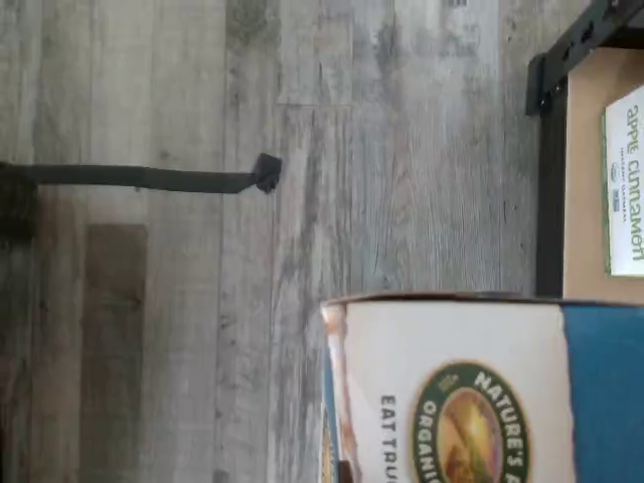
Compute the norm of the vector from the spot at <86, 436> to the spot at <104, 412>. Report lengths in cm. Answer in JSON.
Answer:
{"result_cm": 2.6}
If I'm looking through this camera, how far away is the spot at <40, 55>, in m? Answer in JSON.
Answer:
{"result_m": 0.561}
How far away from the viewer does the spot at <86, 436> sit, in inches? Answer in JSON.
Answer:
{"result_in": 21.2}
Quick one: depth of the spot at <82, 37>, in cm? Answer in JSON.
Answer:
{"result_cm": 56.0}
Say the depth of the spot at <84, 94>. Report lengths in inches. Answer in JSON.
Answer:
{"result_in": 21.9}
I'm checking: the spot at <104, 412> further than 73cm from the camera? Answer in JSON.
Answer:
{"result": false}
